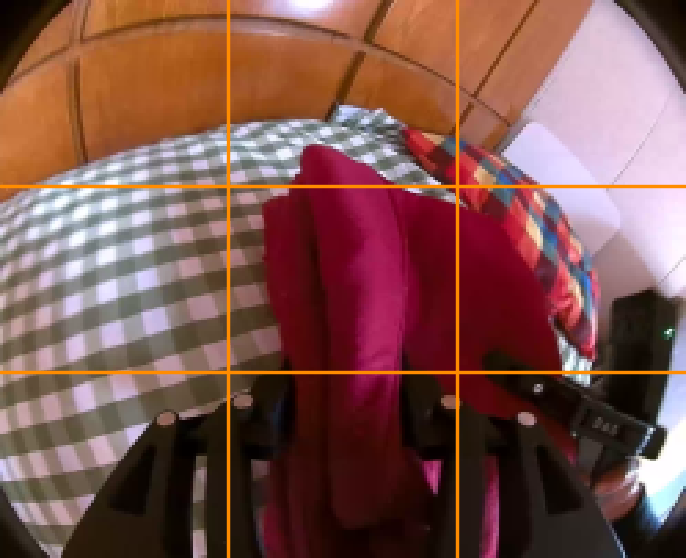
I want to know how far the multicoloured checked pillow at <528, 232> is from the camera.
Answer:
Approximately 28.8 cm.
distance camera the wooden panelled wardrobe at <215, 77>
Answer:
Approximately 21.8 cm.
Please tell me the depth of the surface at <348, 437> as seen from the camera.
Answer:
Approximately 7.6 cm.
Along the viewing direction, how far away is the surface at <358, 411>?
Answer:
Approximately 7.9 cm.
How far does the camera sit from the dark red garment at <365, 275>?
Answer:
Approximately 9.5 cm.
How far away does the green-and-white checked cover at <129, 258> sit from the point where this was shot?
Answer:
Approximately 13.0 cm.
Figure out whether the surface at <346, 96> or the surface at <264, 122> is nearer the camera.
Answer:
The surface at <264, 122>.
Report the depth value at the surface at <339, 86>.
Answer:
Approximately 32.7 cm.
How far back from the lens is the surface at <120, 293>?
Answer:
Approximately 11.8 cm.
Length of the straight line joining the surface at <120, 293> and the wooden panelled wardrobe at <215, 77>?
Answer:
Approximately 27.9 cm.
